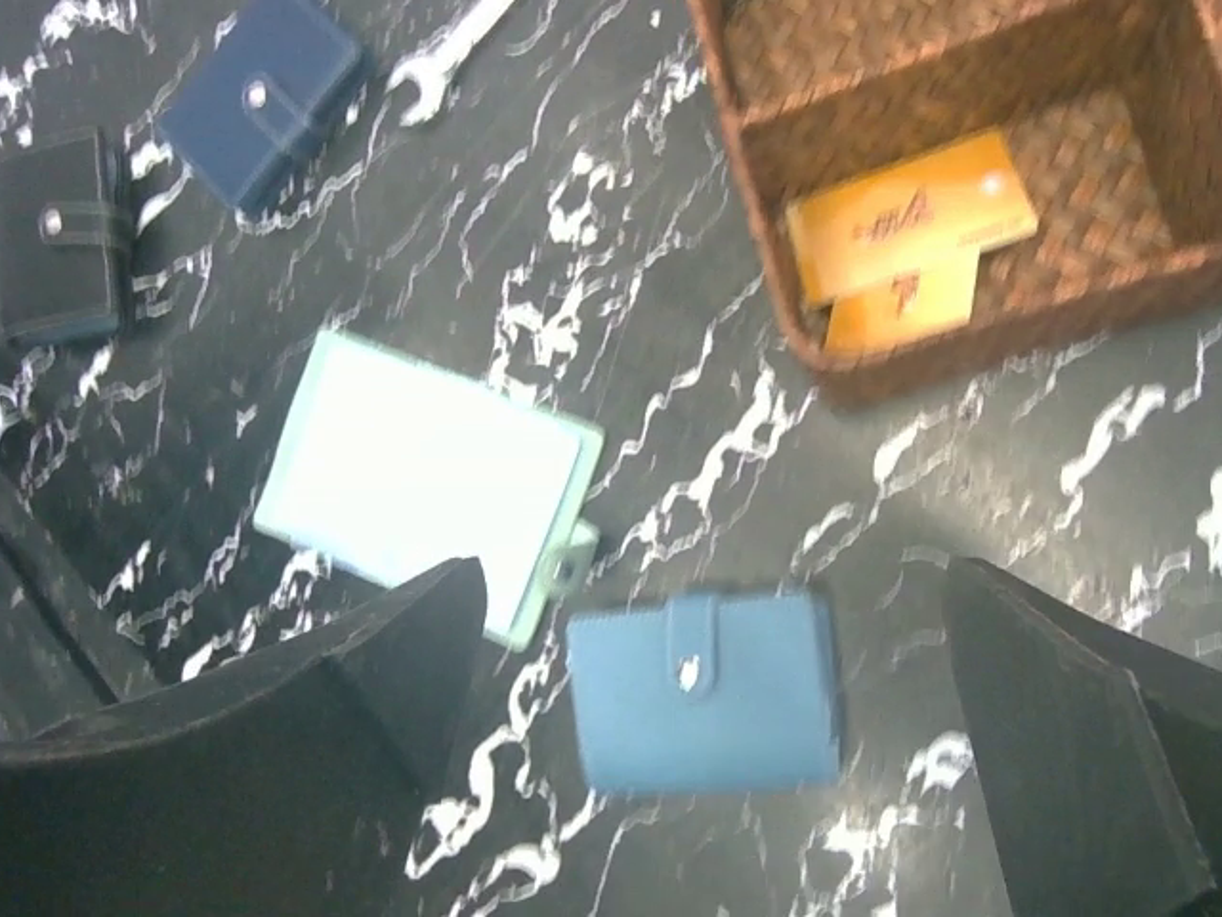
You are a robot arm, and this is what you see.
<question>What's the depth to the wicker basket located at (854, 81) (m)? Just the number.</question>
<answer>0.278</answer>
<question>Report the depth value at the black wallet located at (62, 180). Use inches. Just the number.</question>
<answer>17.0</answer>
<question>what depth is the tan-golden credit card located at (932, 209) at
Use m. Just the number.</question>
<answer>0.332</answer>
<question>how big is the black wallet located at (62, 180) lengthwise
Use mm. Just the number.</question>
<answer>109</answer>
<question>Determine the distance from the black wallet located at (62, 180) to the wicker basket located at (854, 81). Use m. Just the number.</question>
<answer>0.422</answer>
